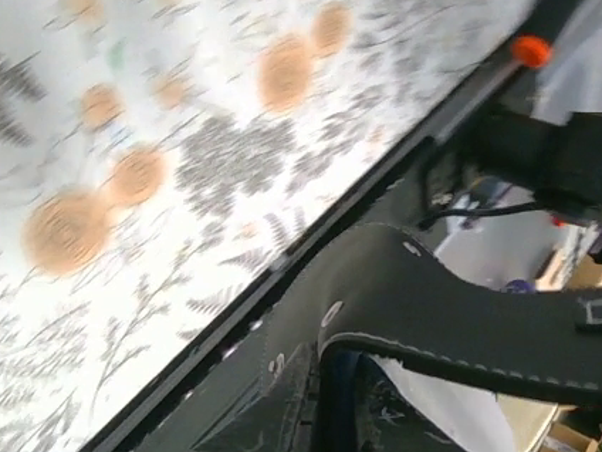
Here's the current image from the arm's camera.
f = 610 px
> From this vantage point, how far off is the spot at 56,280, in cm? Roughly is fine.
28 cm
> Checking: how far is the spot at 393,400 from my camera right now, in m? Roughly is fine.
0.10 m
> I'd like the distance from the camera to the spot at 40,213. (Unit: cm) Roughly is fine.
27 cm
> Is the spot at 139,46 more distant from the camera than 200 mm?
yes
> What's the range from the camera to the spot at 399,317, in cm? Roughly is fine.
11 cm
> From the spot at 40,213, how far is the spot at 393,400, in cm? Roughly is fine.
21 cm
